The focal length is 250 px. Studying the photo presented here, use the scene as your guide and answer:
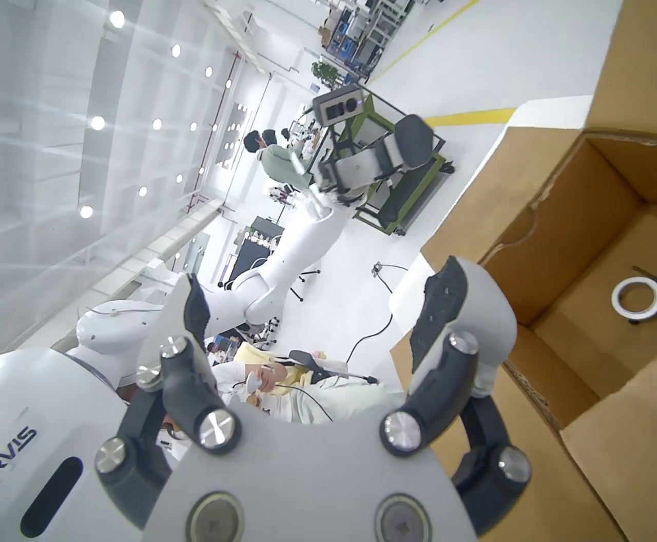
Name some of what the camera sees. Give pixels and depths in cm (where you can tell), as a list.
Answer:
- ring (634, 297)
- box (564, 169): 24.2 cm

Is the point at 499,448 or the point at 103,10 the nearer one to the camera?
the point at 499,448

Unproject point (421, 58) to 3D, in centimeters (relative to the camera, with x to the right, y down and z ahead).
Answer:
(129.1, -253.3, 291.3)

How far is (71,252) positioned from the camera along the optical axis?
13.224 ft

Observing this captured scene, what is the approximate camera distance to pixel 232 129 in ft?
19.351

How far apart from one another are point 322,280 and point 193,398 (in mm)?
3043

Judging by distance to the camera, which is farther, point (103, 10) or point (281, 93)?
point (281, 93)

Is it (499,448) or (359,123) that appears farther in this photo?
(359,123)

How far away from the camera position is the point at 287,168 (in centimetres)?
259.9

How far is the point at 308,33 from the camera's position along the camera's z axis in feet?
16.129

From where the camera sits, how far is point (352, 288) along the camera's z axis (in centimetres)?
227.4

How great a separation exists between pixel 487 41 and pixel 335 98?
246.4 centimetres

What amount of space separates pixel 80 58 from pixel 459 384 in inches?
208.26

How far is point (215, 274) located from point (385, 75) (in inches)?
214.84

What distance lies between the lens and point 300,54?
5346 millimetres

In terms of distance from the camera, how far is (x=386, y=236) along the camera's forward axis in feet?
6.918

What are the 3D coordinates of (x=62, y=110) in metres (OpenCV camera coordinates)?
(-3.632, -2.099, 3.101)

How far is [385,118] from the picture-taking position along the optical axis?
1668 mm
